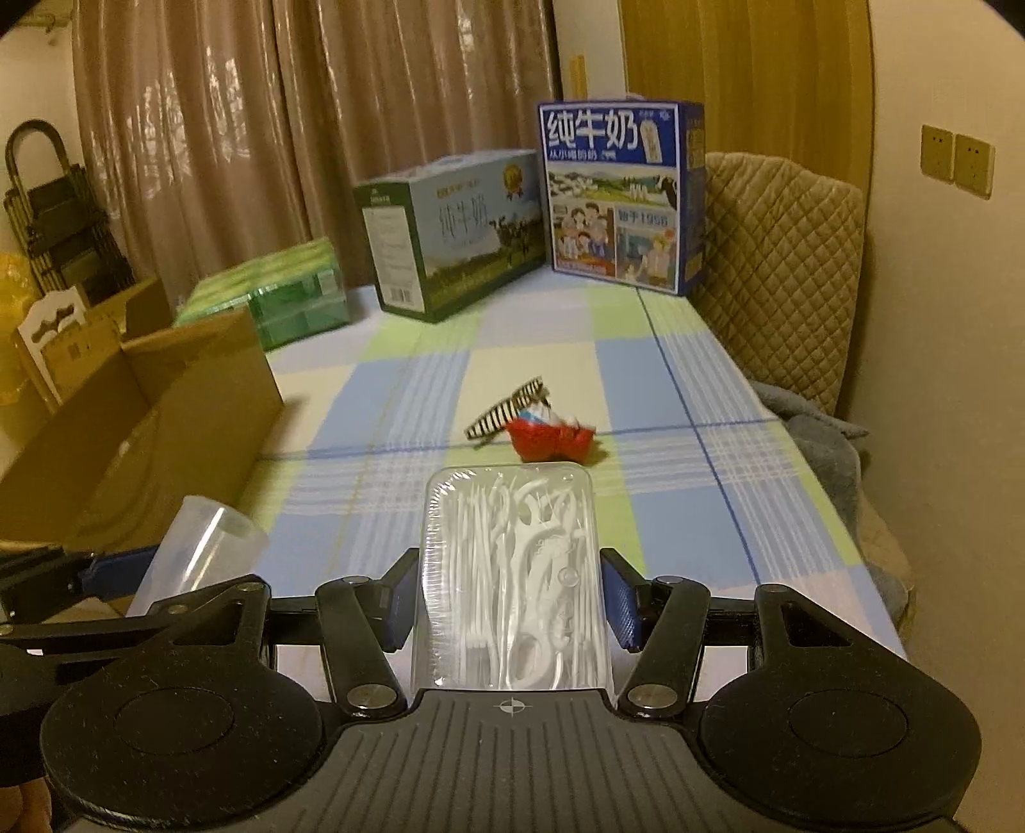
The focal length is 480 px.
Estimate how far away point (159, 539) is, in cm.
27.8
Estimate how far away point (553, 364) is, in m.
0.524
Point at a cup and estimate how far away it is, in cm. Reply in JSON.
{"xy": [205, 552], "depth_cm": 15.6}
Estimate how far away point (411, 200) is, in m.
0.528
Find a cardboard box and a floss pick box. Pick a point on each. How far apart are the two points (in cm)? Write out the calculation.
Cardboard box: pixel (148, 423), depth ≈ 27.8 cm
Floss pick box: pixel (510, 577), depth ≈ 12.4 cm
Offset across the image ≈ 26.9 cm
Depth offset = 27.8 − 12.4 = 15.4 cm
Distance = √(offset across the image² + depth offset²) = √(26.9² + 15.4²) = 31.0 cm
